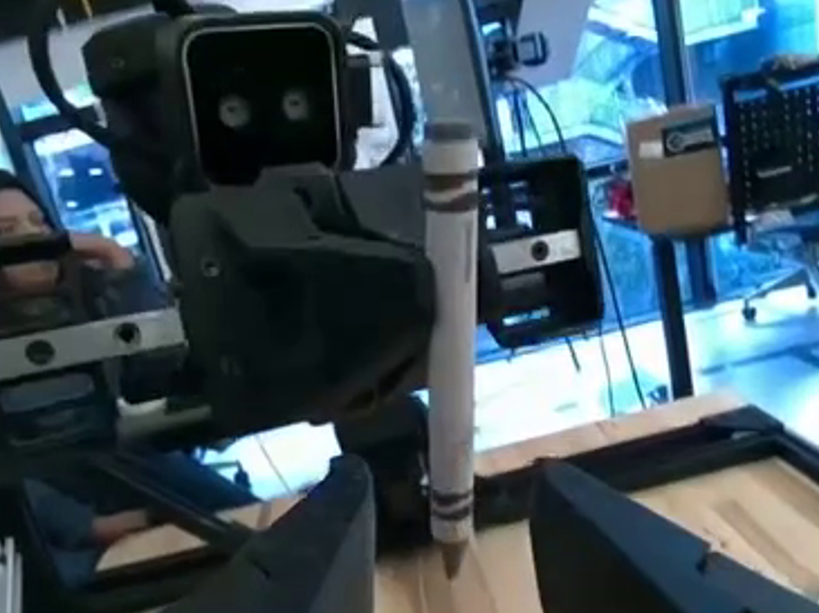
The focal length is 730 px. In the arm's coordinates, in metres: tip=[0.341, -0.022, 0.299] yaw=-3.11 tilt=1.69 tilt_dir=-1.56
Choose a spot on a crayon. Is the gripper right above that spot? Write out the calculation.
Crayon: pixel (445, 344)
Where the gripper would land: below the image
Gap right in the image: about 0.003 m
Gap up in the image: about 0.029 m
Image right, in the arm's axes = (cos(yaw), sin(yaw)) = (cos(-3.11), sin(-3.11)) = (-1.000, -0.032)
Image up, in the arm's axes = (-sin(yaw), cos(yaw)) = (0.032, -1.000)
Move = gap right * image right + gap up * image up = 0.003 * (-1.000, -0.032) + 0.029 * (0.032, -1.000) = (-0.002, -0.029) m
Goal = tip + move = (0.341, -0.022) + (-0.002, -0.029) = (0.339, -0.051) m
Distance to move = sqrt((-0.002)^2 + (-0.029)^2) = 0.029 m
Lined up (within 0.02 m)? 0.029 >= 0.02, so no
